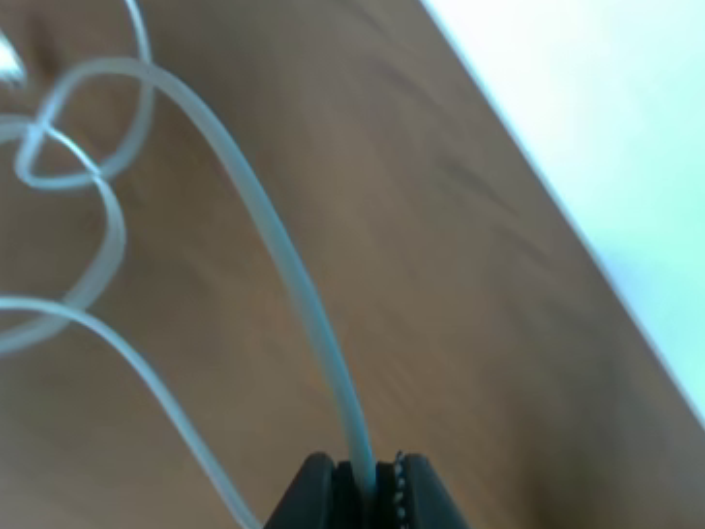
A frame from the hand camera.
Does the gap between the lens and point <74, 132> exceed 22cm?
yes
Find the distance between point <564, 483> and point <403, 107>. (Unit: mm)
421mm
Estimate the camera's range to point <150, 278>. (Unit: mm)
412mm
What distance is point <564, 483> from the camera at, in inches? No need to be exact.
26in
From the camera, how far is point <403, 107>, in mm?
563mm
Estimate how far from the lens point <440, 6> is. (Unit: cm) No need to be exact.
58cm
